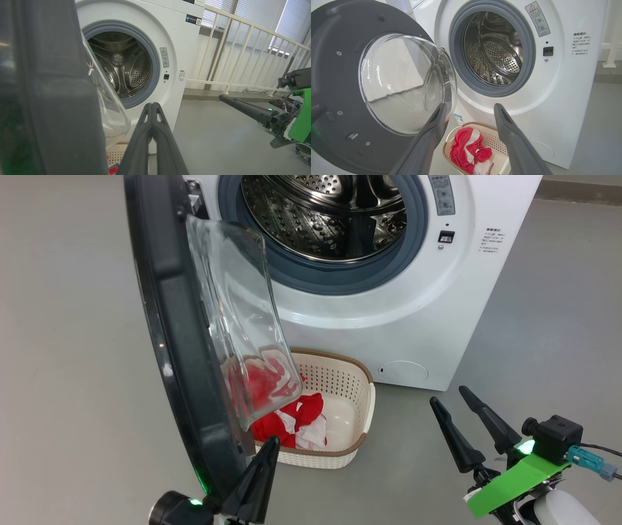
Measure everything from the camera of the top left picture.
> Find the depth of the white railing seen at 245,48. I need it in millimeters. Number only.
1272
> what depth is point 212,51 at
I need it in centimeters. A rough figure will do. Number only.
134
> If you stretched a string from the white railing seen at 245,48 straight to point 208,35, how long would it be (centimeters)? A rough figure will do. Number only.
43
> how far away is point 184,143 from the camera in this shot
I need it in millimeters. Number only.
792
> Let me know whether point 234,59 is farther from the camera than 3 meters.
No
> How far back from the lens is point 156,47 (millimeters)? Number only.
448
